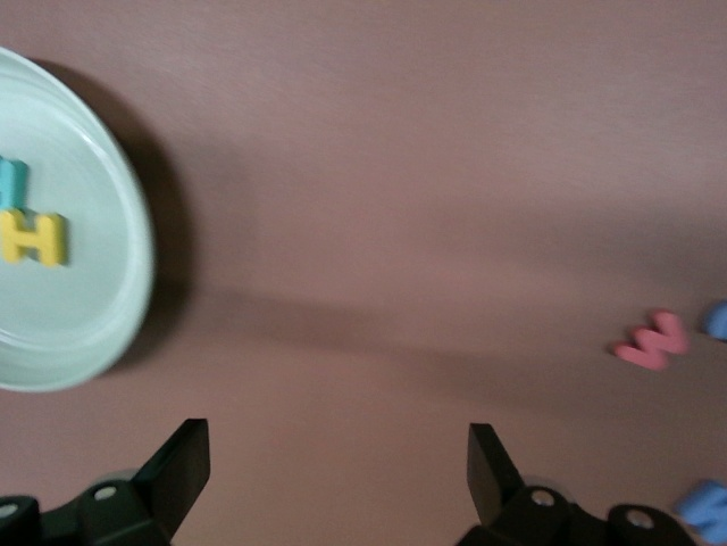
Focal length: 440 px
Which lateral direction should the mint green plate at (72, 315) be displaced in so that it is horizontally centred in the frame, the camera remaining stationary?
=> Right
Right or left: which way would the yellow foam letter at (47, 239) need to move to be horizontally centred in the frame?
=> Right
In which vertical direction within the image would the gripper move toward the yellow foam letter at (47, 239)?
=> Up
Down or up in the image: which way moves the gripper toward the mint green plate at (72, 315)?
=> Up
